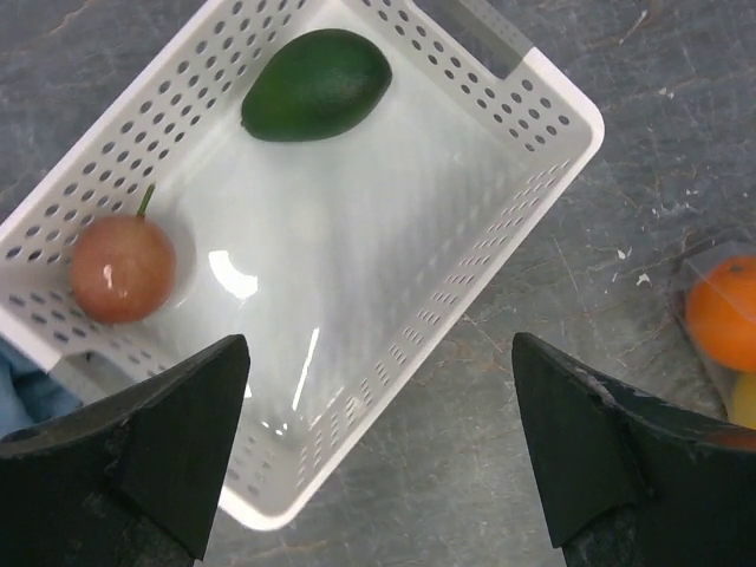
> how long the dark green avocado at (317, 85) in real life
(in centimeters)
8.7cm
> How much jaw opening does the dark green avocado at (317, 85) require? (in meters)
0.060m
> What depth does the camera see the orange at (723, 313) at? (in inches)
11.5in
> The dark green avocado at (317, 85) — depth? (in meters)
0.267m
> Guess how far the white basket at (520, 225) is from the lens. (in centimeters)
25.5cm
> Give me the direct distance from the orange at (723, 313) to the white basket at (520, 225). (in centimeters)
15.7cm
